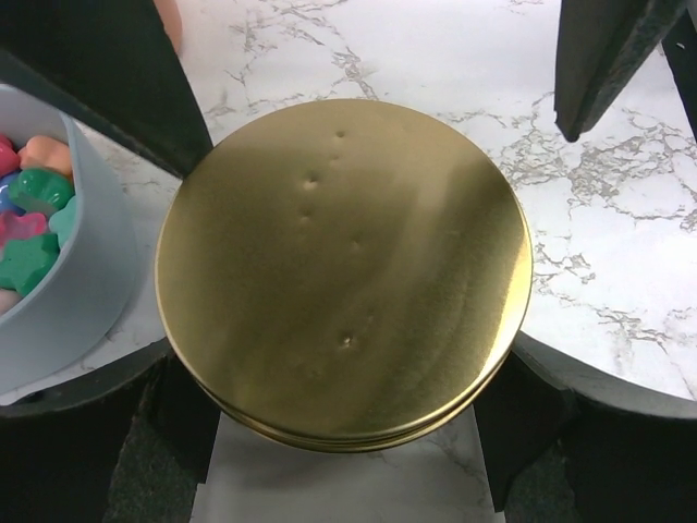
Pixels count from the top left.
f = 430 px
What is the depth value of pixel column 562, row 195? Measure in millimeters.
approx. 177 mm
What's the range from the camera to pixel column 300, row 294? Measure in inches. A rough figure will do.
approx. 3 in
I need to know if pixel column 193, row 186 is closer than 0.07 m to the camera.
no
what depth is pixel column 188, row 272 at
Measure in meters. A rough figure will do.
approx. 0.09 m
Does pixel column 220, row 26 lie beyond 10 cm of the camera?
yes
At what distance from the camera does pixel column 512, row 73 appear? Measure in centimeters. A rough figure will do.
approx. 21 cm
